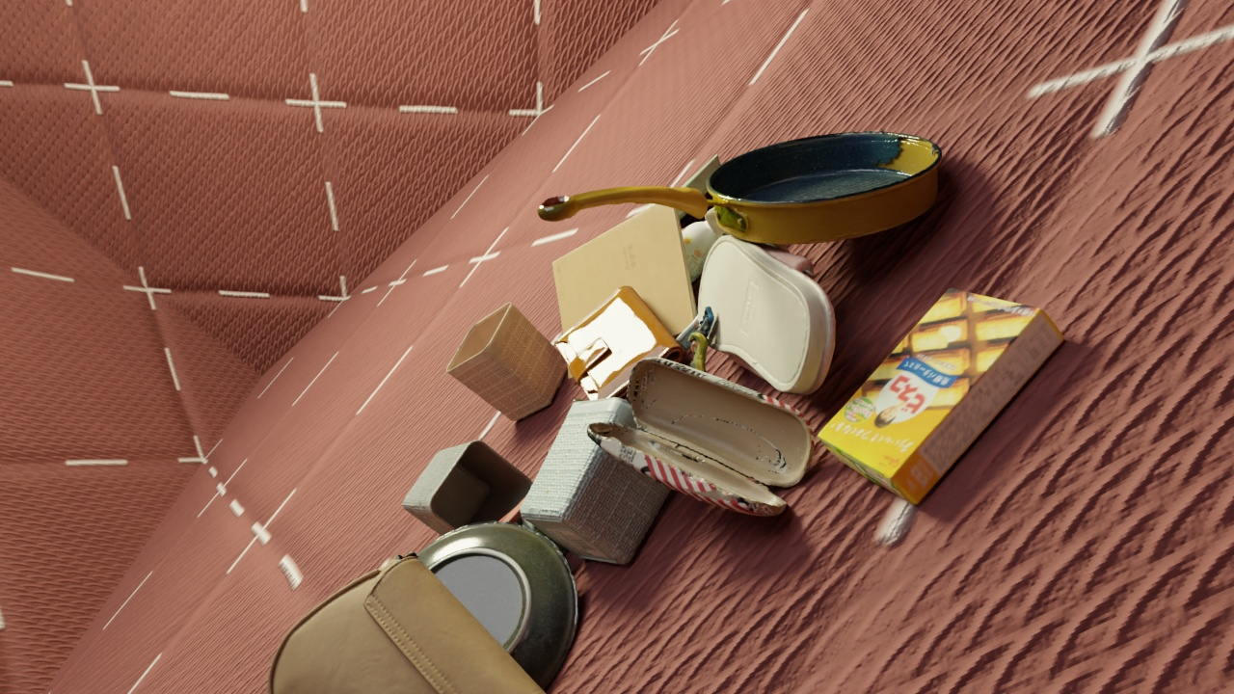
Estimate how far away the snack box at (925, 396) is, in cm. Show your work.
Opposite edges: (1021, 303), (865, 476)
Actual span ≈ 14.9 cm
Span in the image = √((1021 − 865)² + (476 − 303)²) = 233 px
Focal length ≈ 880 px
Depth = focal length × actual span ÷ span in the image = 880 × 14.9 ÷ 233 = 56.3 cm
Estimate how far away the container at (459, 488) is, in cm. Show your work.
Opposite edges: (498, 453), (436, 531)
Actual span ≈ 10.7 cm
Span in the image = √((498 − 436)² + (531 − 453)²) = 100 px
Depth = focal length × actual span ÷ span in the image = 880 × 10.7 ÷ 100 = 94.2 cm
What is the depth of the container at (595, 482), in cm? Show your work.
Opposite edges: (629, 404), (559, 544)
Actual span ≈ 13.2 cm
Span in the image = √((629 − 559)² + (544 − 404)²) = 157 px
Depth = focal length × actual span ÷ span in the image = 880 × 13.2 ÷ 157 = 74.0 cm
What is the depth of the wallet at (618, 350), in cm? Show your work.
Opposite edges: (570, 378), (654, 313)
Actual span ≈ 11.0 cm
Span in the image = √((654 − 570)² + (378 − 313)²) = 106 px
Depth = focal length × actual span ÷ span in the image = 880 × 11.0 ÷ 106 = 91.3 cm
